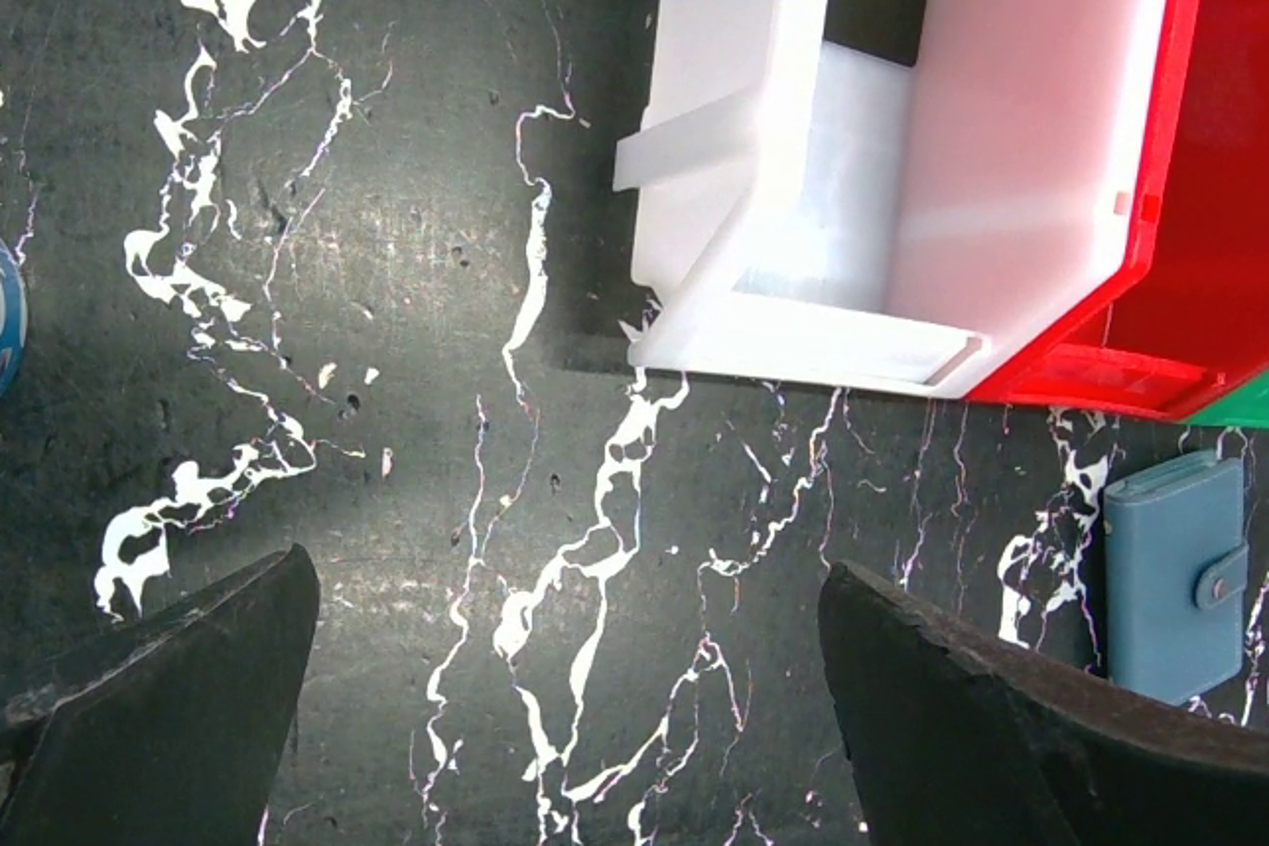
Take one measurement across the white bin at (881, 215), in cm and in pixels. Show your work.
Actual size ≈ 12.8 cm
Edge pixels: (641, 191), (1132, 191)
Size in the image = 1132 − 641 = 491 px
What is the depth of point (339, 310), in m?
0.224
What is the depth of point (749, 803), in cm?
30.7
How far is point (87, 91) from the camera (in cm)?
19.4
